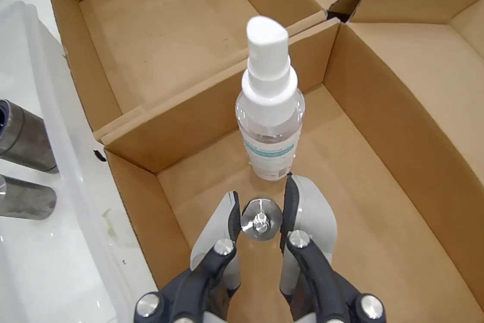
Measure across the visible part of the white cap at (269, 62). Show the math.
Actual size ~ 4.4 cm
Endpoints: (269, 18), (269, 125)
Size in pixels = 125 - 18 = 107 px
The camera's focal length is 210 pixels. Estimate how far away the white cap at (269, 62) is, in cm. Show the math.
Distance from the camera = focal length * actual size / size in pixels = 210 * 4.4 / 107 = 8.6 cm
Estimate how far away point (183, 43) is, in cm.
23.9
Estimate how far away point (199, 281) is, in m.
0.073
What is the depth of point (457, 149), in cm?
13.1
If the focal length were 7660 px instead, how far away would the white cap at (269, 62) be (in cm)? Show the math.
Distance from the camera = focal length * actual size / size in pixels = 7660 * 4.4 / 107 = 315.0 cm
